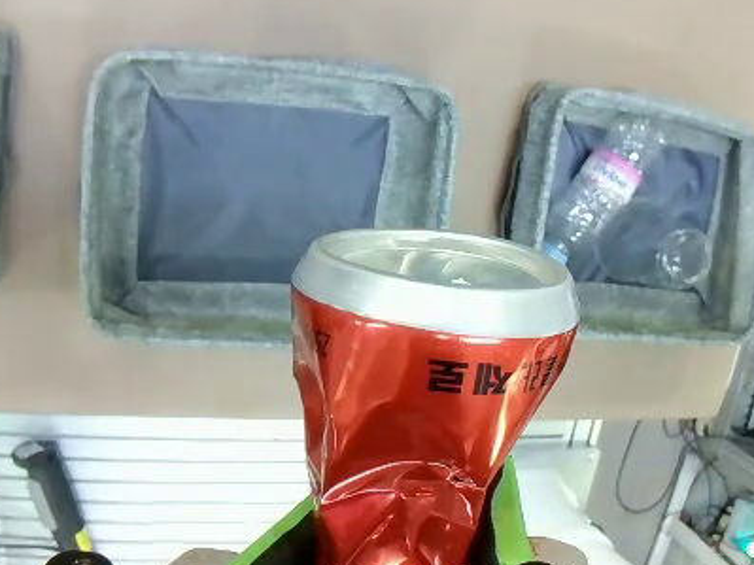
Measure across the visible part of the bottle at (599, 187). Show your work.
Physical size ≈ 5.1 cm
Endpoints: (579, 174), (625, 204)
Apparent size = √((625 - 579)² + (204 - 174)²) = 55 px
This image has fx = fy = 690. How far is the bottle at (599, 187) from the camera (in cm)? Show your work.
Depth = focal length · physical size / apparent size = 690 · 5.1 / 55 = 64.0 cm
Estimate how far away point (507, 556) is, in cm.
11.3
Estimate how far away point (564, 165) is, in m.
0.631
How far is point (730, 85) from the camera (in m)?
0.658
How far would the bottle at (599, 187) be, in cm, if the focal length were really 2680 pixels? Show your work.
Depth = focal length · physical size / apparent size = 2680 · 5.1 / 55 = 248.5 cm
